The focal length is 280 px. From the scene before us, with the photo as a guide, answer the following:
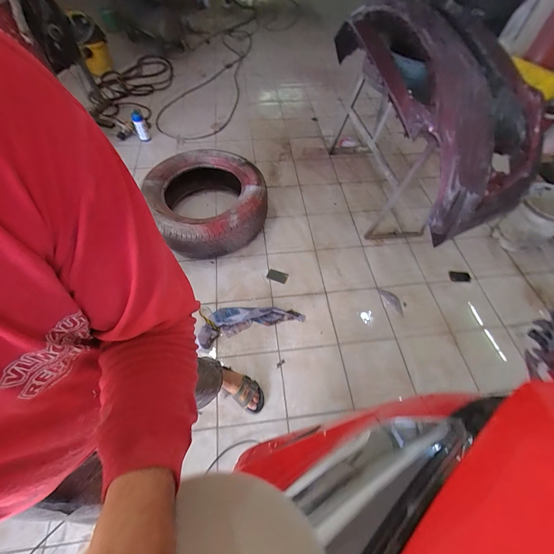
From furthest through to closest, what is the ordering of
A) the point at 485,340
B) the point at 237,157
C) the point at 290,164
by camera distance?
the point at 290,164, the point at 237,157, the point at 485,340

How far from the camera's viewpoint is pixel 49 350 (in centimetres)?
20.9

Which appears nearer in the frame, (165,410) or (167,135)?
(165,410)

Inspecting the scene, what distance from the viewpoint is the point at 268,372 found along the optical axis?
4.311 ft

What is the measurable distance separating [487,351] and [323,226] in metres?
1.087

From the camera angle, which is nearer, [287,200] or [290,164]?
[287,200]

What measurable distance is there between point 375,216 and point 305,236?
49.4 centimetres

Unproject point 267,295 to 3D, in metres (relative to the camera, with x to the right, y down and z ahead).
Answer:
(-0.050, 0.100, 1.516)

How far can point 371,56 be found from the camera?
4.041 ft

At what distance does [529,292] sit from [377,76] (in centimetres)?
147.7

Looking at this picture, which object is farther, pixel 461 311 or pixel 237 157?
pixel 237 157

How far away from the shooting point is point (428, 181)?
87.29 inches

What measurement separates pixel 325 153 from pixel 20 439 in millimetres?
2226

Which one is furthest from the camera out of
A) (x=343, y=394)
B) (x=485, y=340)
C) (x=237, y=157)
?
(x=237, y=157)

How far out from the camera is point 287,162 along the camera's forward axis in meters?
2.051

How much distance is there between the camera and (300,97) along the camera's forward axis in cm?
244.8

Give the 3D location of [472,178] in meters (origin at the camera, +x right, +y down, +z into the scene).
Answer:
(0.870, -0.439, 1.252)

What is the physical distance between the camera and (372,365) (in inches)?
52.63

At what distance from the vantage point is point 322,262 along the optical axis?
64.22 inches

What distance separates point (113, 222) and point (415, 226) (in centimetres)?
188.3

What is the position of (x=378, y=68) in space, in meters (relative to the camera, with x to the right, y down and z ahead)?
(0.455, -0.937, 1.265)

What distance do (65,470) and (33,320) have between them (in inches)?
10.40

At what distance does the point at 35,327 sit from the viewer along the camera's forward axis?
19.3 cm
